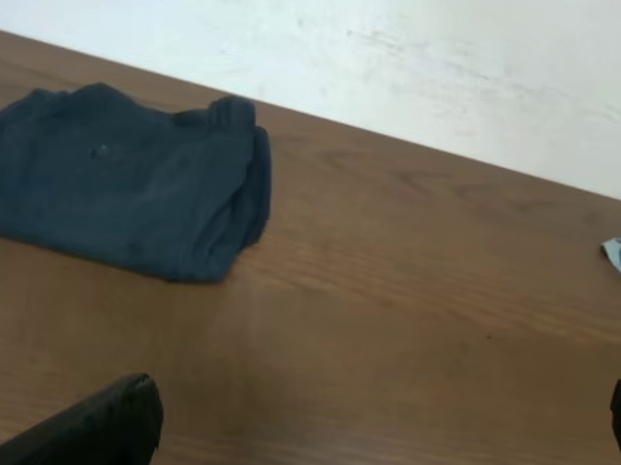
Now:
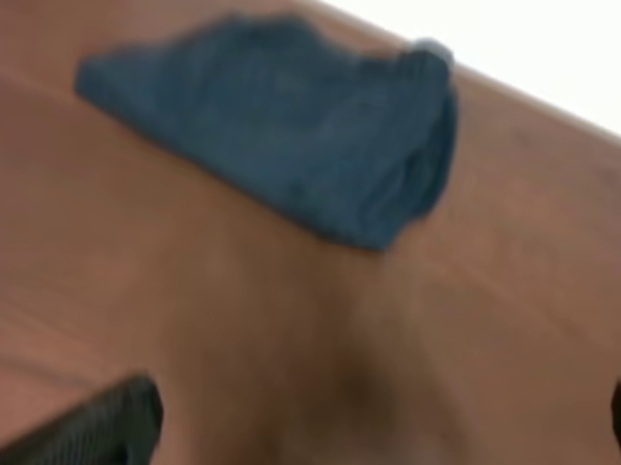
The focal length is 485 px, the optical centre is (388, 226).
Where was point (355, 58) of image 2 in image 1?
[169, 120]
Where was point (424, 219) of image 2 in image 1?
[254, 245]
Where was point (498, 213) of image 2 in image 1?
[317, 226]
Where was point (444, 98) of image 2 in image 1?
[254, 138]
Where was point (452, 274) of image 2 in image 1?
[285, 284]
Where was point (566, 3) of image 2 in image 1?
[342, 45]
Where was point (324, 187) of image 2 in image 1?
[160, 239]
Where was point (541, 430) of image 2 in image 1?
[369, 383]
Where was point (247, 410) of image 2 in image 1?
hidden
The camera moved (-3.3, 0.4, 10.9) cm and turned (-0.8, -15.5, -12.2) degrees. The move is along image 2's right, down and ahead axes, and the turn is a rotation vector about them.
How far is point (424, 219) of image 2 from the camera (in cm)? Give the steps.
Same point in image 1: (254, 245)
Lens distortion: small
Corrected for the turn = (254, 245) rotated by (0.8, 15.5, 12.2) degrees = (387, 224)
Disparity in x = 387 − 424 = -37 px
Pixels from centre = 387 − 388 = -1 px
Depth = (focal length × move right − pixels from centre × move ahead) / disparity = (485 × (-3.3) − (-1) × 10.9) / (-37) = (-1600.5 − (-10.9)) / (-37) = -1589.6 / (-37) = 43.0 cm
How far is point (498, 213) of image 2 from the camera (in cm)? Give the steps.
Same point in image 1: (317, 226)
Lens distortion: small
Corrected for the turn = (317, 226) rotated by (0.8, 15.5, 12.2) degrees = (450, 218)
Disparity in x = 450 − 498 = -48 px
Pixels from centre = 450 − 388 = 62 px
Depth = (focal length × move right − pixels from centre × move ahead) / disparity = (485 × (-3.3) − 62 × 10.9) / (-48) = (-1600.5 − 675.8) / (-48) = -2276.3 / (-48) = 47.4 cm
